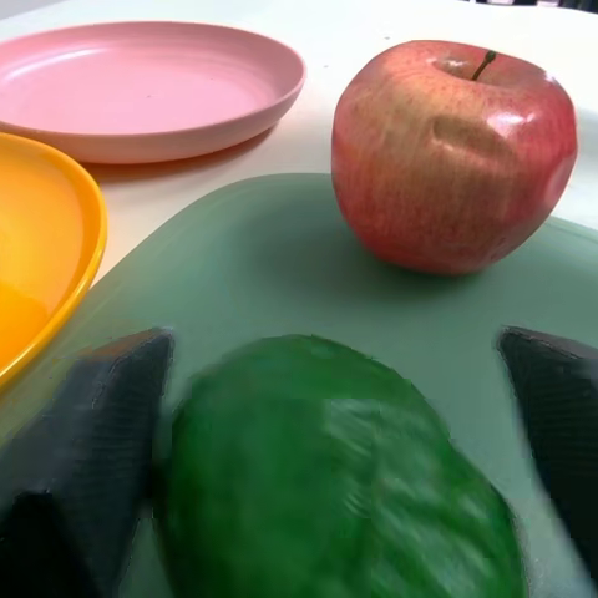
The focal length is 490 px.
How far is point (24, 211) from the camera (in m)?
0.193
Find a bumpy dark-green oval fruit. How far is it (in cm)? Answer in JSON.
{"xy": [318, 480], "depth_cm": 6.4}
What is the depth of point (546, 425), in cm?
8.2
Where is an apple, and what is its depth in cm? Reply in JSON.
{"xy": [456, 133], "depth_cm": 13.5}
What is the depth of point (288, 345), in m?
0.092
